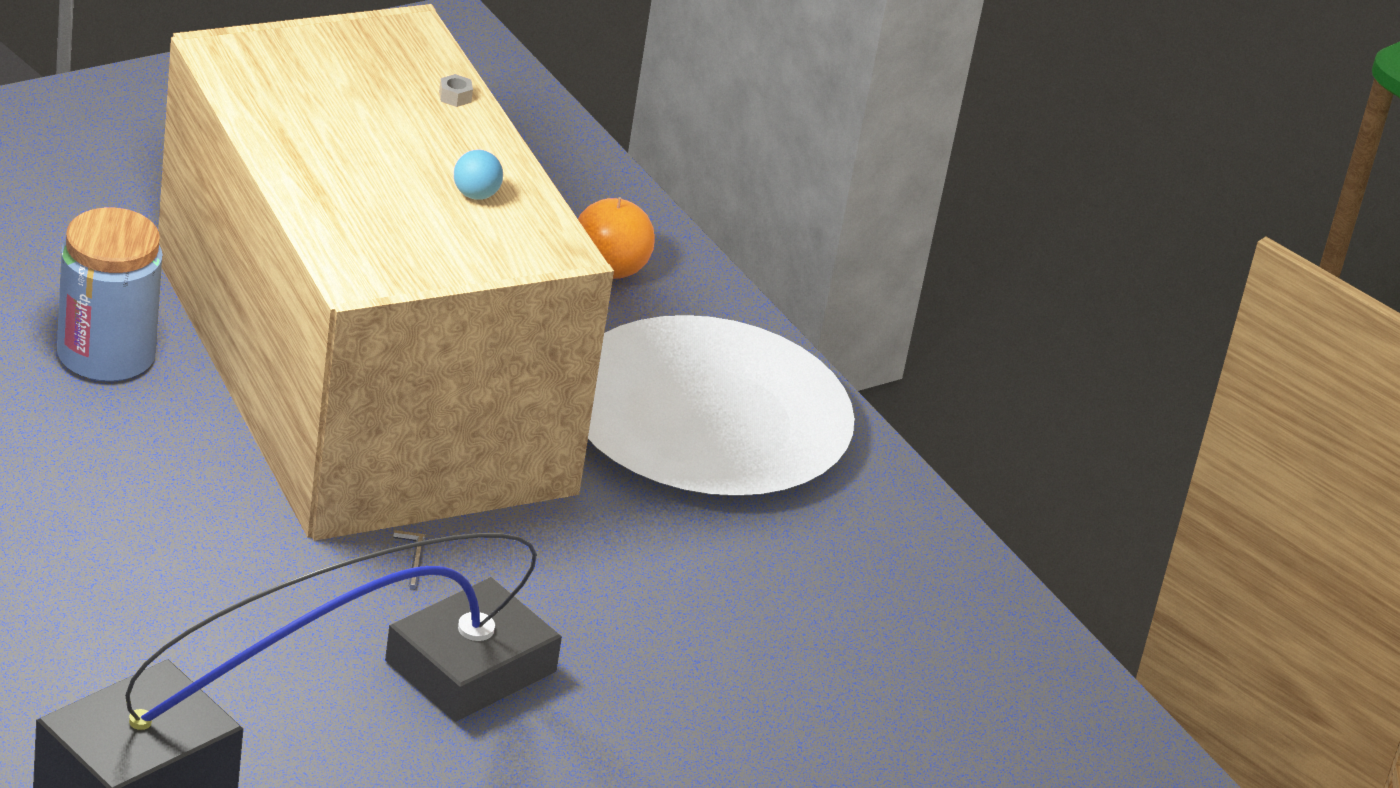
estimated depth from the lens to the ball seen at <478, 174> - 3.0 metres
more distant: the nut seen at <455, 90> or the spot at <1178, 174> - the spot at <1178, 174>
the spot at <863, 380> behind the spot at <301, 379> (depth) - 1.7 metres
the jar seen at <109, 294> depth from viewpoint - 3.1 metres
